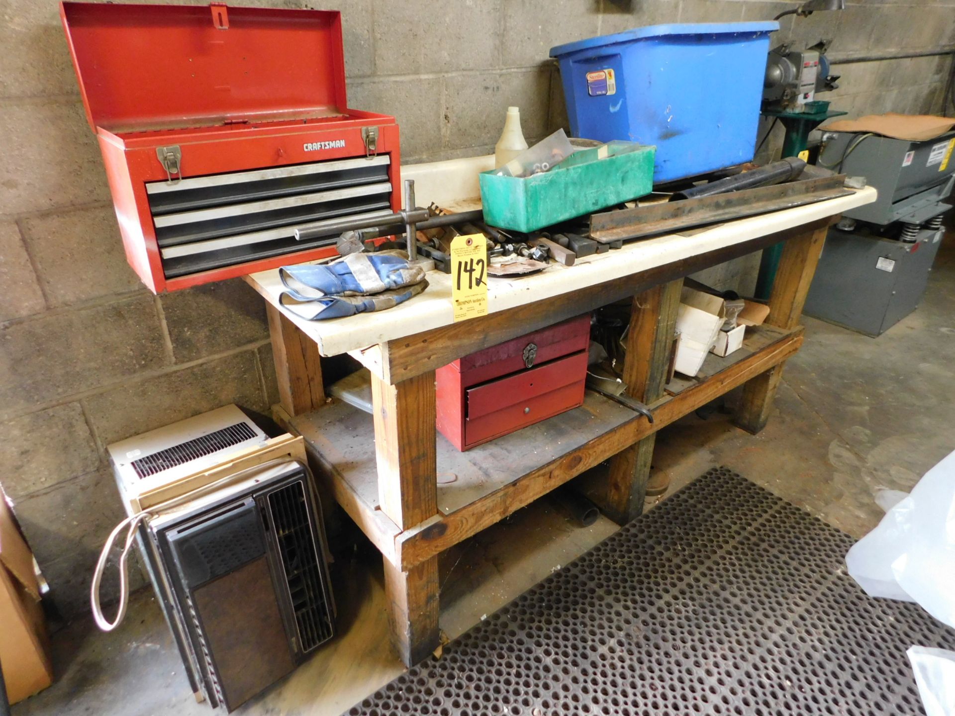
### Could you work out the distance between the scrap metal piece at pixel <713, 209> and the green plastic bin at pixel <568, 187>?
0.48 meters

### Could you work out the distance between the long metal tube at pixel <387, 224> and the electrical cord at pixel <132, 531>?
0.79 meters

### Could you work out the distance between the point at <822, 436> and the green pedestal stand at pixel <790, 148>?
1.18 meters

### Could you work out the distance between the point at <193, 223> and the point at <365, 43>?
0.73 meters

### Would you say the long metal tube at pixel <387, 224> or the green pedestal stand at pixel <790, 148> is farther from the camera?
the green pedestal stand

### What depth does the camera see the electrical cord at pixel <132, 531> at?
1.43 meters

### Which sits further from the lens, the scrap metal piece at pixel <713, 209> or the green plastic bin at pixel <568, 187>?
the scrap metal piece

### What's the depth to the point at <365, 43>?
1.79 meters

